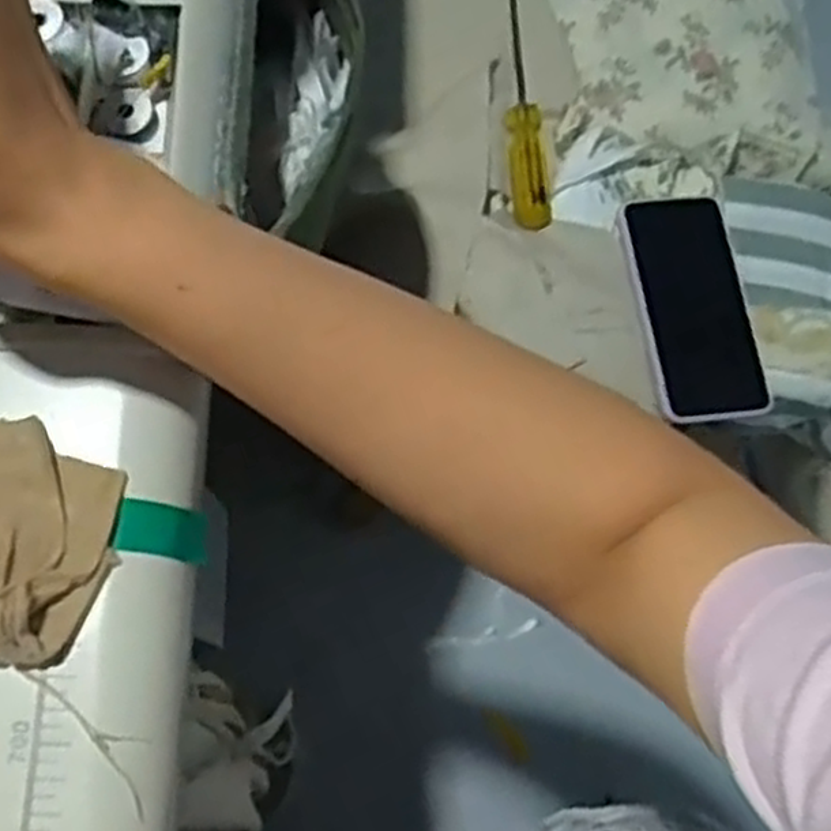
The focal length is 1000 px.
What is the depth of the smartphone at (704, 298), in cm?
67.6
